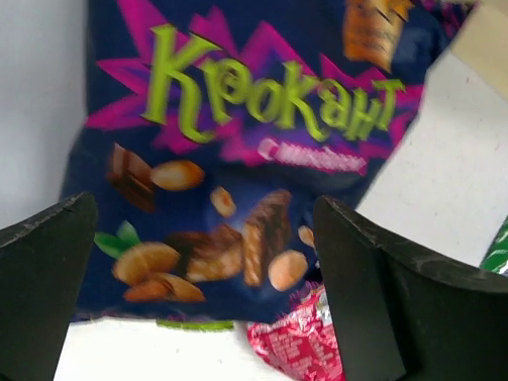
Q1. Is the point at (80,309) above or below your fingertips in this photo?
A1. In the photo, the point at (80,309) is below the fingertips.

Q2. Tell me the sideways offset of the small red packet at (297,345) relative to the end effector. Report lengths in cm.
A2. The sideways correction needed to align the end effector with the small red packet at (297,345) is 6.2 centimeters to the right.

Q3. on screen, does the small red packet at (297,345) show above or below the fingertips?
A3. The small red packet at (297,345) appears below the fingertips in the photo.

